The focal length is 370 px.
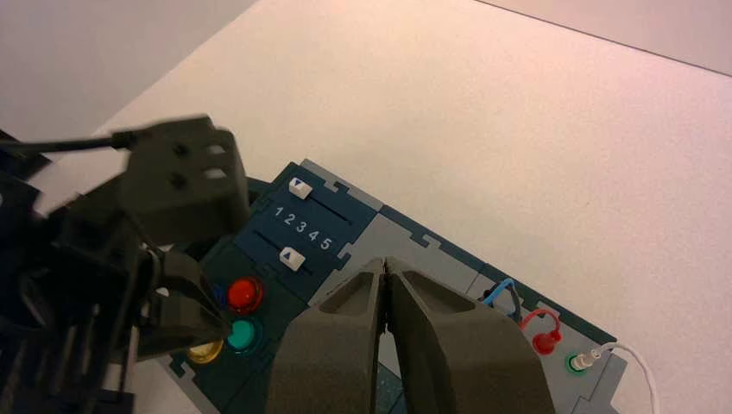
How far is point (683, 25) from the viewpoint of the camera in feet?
1.372

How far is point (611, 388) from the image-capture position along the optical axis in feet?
0.762

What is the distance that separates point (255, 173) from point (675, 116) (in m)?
0.500

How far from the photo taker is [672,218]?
0.358m

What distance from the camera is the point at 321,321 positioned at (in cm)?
8.4

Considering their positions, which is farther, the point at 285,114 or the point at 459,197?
the point at 285,114

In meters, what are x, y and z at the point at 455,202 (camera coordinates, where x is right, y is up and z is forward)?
(0.106, 0.008, 0.409)

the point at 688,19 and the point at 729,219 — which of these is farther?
the point at 688,19

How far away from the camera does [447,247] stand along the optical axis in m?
0.298

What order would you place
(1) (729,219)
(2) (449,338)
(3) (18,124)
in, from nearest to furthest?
1. (2) (449,338)
2. (1) (729,219)
3. (3) (18,124)

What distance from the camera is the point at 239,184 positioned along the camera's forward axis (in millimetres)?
154

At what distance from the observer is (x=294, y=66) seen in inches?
22.36

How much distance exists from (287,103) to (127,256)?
0.391 meters

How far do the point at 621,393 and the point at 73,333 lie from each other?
38.3 cm

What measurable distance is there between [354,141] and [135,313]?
0.335 metres

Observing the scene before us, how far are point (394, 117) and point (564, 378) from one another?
0.347 m

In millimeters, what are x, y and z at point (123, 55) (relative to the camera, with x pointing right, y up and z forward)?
(-363, 235, 555)

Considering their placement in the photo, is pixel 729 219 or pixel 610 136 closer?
pixel 729 219

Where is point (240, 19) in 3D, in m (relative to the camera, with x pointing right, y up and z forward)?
(-0.216, 0.343, 0.658)

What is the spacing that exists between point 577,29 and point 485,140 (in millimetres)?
227

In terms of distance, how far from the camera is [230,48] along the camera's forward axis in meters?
0.621

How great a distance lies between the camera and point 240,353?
28.7 cm

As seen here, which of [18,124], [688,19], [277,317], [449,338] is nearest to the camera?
[449,338]
